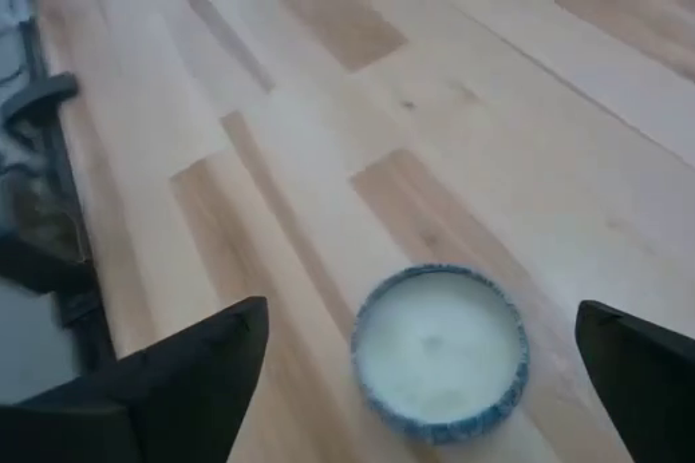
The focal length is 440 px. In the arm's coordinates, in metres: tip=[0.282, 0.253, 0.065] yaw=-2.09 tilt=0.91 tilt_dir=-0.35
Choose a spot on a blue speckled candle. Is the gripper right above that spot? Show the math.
Blue speckled candle: pixel (438, 340)
Where the gripper would land: (451, 383)
Offset right in the picture ≈ -0.001 m
Offset up in the picture ≈ 0.011 m
Picture right, in the arm's axes = (cos(yaw), sin(yaw)) = (cos(-2.09), sin(-2.09)) = (-0.496, -0.868)
Picture up, in the arm's axes = (-sin(yaw), cos(yaw)) = (0.868, -0.496)
Move = offset right × picture right + offset up × picture up = -0.001 × (-0.496, -0.868) + 0.011 × (0.868, -0.496) = (0.010, -0.005) m
Goal = tip + move = (0.282, 0.253) + (0.010, -0.005) = (0.292, 0.248) m
Length of the move = √(0.010² + (-0.005)²) = 0.011 m
Lined up (within 0.02 m)? 0.011 < 0.02, so yes
